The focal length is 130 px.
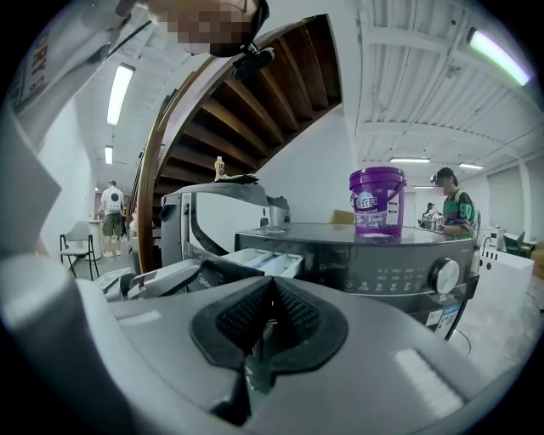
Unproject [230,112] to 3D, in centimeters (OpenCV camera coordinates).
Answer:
(-44.3, -102.4, 106.3)

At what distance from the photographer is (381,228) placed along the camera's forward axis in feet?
0.88

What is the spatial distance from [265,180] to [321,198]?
843 millimetres

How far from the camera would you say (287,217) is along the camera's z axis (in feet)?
4.83

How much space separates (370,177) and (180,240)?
837 mm

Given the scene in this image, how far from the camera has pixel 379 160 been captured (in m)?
3.10

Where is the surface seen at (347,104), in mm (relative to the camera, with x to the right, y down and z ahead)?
(972, -1465, 1278)

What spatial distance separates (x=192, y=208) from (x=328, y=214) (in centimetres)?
144.2

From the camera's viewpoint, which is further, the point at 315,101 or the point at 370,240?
the point at 315,101

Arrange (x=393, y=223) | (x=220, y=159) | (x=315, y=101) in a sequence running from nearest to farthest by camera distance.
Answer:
(x=393, y=223) → (x=220, y=159) → (x=315, y=101)

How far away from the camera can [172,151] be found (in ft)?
3.11

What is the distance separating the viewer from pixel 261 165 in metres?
1.89

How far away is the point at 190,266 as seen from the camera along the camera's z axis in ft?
0.44

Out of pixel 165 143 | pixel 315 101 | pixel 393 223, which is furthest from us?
pixel 315 101

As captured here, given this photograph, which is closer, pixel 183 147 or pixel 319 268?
pixel 319 268

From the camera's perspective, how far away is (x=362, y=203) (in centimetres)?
30.5

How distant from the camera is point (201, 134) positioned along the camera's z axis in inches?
40.56

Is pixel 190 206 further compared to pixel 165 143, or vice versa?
pixel 165 143

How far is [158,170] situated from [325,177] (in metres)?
1.91

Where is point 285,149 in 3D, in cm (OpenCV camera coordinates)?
(15.2, -93.1, 175.2)

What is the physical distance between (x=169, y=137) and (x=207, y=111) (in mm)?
466

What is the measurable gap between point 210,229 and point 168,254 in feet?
1.26

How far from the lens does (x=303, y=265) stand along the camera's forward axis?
24.6cm
